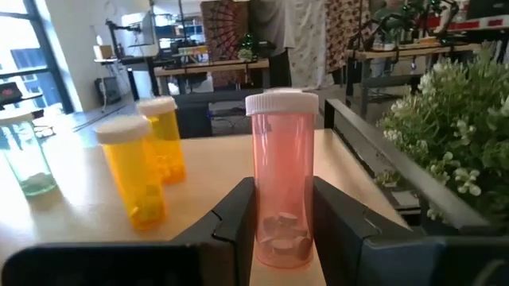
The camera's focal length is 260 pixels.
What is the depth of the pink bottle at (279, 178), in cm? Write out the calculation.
True size ~ 2.1 cm
Edges: (254, 178), (312, 178)
Size in pixels = 312 - 254 = 58 px
Depth = focal length * true size / size in pixels = 260 * 2.1 / 58 = 9.4 cm
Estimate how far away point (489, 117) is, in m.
0.195
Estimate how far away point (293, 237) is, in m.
0.091
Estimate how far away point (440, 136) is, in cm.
22.9
